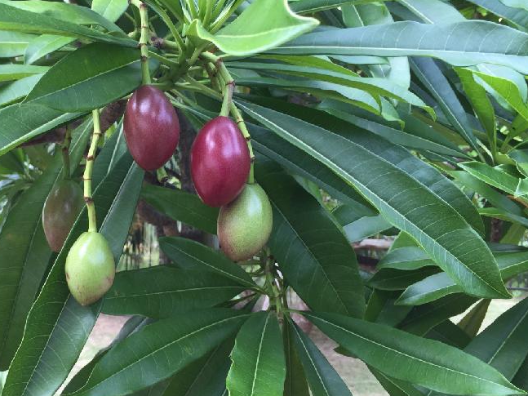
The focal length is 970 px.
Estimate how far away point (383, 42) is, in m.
0.825
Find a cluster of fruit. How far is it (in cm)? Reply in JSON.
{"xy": [152, 155], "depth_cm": 82.2}
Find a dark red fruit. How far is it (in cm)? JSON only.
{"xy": [219, 162], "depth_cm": 79.9}
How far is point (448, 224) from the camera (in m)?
0.809
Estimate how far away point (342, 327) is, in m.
0.975
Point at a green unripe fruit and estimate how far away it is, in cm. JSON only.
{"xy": [245, 224], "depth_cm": 84.6}
